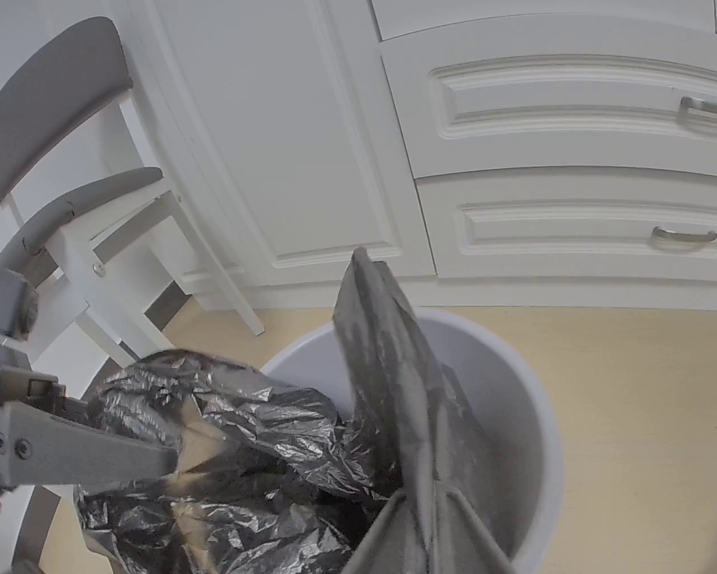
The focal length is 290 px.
Prompt: Does point (248, 153) lie farther from the camera than point (285, 338)? Reply YES or NO.
Response: NO

Prompt: Okay, point (549, 325) versus point (318, 344): which one's closer to the camera?
Response: point (318, 344)

Prompt: Which is at less depth: point (608, 555) or point (317, 313)?
Response: point (608, 555)

Prompt: Let me check the distance from point (549, 325) to point (248, 153). A rough figure will do.
Response: 59 centimetres

